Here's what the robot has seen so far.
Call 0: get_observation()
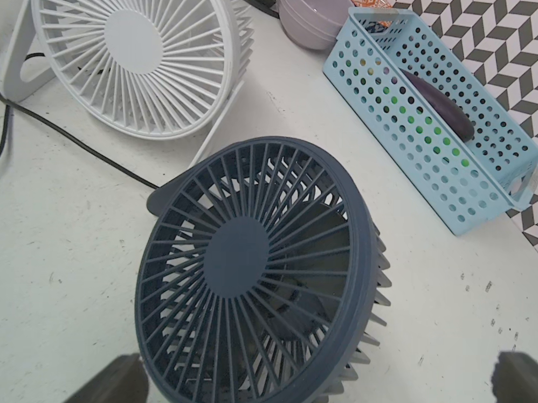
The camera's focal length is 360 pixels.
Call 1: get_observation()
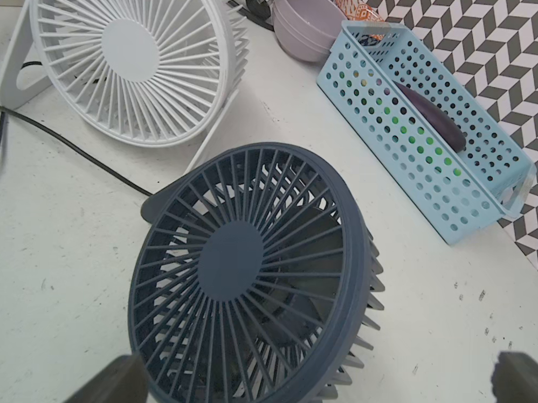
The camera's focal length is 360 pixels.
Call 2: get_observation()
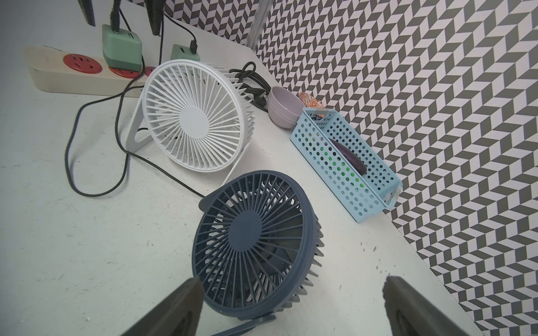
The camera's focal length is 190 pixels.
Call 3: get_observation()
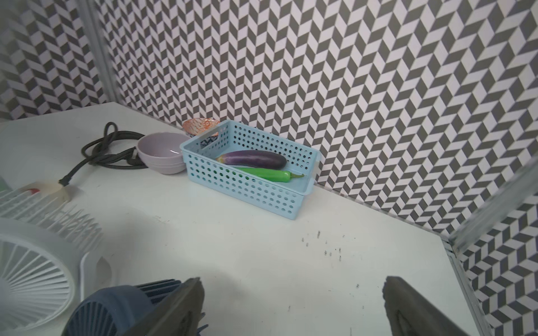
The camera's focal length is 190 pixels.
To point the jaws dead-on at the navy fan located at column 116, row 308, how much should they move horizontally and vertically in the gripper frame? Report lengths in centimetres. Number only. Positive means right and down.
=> (-12.3, 5.4)
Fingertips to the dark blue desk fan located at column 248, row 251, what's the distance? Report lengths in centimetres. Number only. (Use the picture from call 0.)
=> 8.1
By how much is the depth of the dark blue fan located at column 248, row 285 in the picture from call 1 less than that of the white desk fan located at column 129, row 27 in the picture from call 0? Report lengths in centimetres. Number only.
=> 6.0
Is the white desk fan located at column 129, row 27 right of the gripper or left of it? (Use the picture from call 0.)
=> left
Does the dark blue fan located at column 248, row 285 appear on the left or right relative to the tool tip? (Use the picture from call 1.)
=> left
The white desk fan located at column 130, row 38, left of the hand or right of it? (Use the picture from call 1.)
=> left
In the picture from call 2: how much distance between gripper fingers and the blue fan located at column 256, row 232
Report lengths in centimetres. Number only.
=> 8.2
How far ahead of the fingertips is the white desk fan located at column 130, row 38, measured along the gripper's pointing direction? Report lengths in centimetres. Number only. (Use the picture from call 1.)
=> 17.4
